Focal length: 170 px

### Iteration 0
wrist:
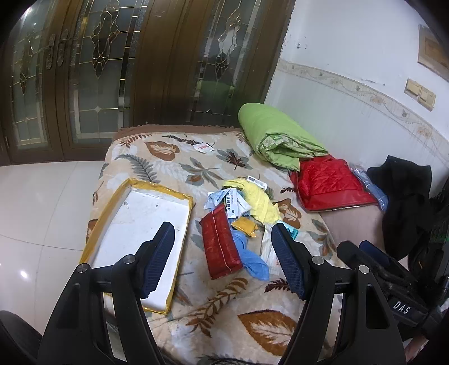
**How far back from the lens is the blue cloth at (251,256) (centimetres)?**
36.1

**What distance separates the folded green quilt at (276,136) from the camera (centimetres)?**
63.8

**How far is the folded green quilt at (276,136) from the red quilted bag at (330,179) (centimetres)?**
26.4


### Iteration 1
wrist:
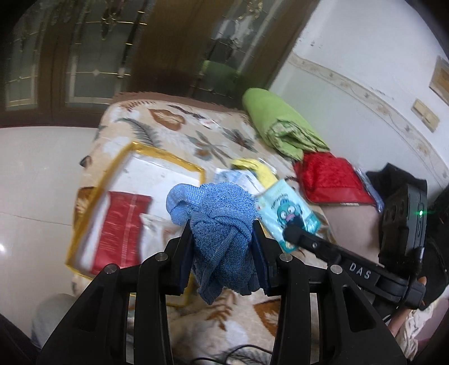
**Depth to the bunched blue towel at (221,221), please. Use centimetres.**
9.6

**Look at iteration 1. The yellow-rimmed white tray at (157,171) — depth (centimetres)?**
37.7

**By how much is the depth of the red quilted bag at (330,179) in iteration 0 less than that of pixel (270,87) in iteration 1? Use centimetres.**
63.6


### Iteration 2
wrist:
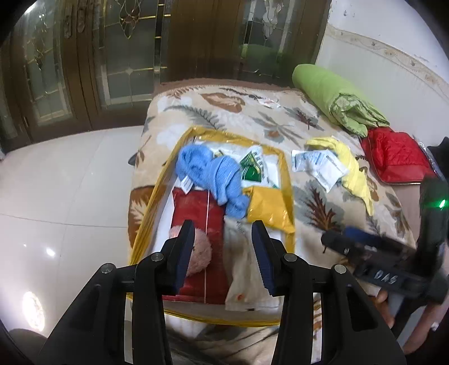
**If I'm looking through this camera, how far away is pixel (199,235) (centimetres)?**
17.8

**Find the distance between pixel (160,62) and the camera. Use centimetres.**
82.0

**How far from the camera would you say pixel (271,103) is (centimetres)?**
55.7

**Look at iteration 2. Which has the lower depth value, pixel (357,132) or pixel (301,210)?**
pixel (301,210)


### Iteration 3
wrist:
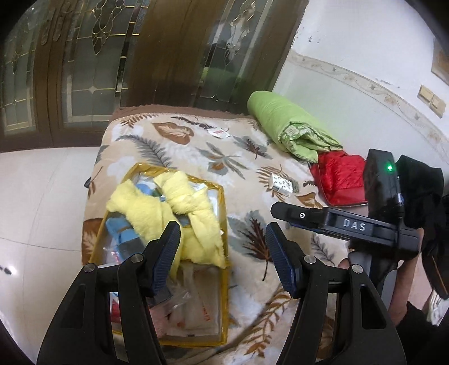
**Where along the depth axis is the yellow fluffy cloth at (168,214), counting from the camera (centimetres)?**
20.7

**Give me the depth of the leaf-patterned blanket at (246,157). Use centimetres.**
57.0

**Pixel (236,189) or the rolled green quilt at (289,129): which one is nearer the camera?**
pixel (236,189)

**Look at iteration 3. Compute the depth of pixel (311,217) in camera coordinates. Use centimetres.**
14.5


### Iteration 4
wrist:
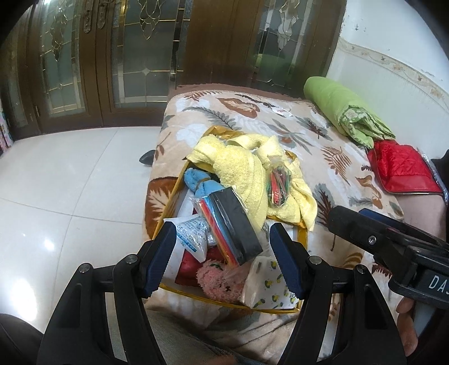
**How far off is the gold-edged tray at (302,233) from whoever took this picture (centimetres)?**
22.5

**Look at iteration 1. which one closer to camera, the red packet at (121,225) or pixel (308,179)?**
red packet at (121,225)

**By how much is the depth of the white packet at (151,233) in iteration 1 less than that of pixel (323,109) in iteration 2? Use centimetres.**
27.9

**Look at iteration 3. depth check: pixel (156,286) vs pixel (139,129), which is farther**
pixel (139,129)

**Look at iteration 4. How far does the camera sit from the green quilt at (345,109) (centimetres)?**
46.8

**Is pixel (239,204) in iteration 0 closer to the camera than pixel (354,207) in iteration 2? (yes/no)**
No

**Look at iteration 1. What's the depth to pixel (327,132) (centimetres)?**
86.6

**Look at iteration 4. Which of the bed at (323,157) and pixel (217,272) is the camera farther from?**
bed at (323,157)

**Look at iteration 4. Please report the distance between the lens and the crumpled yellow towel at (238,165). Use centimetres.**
19.9

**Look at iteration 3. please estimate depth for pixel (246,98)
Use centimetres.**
117.0

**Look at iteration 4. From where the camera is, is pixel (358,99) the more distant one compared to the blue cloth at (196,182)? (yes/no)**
Yes

